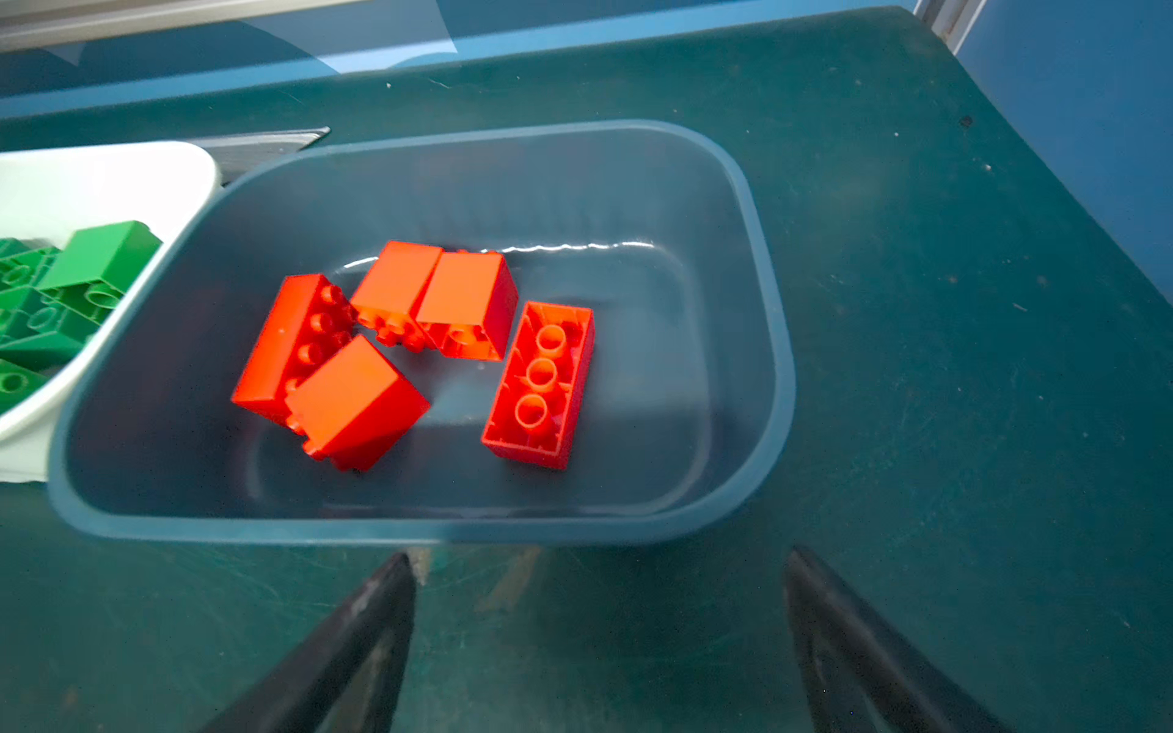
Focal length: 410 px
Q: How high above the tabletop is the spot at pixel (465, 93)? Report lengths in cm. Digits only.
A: 0.0
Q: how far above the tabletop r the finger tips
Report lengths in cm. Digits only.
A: 7.0
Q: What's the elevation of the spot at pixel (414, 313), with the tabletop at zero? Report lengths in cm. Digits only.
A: 3.0
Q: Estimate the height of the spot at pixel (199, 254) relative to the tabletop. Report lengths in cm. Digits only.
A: 6.0
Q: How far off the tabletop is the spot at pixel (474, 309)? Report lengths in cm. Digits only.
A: 3.3
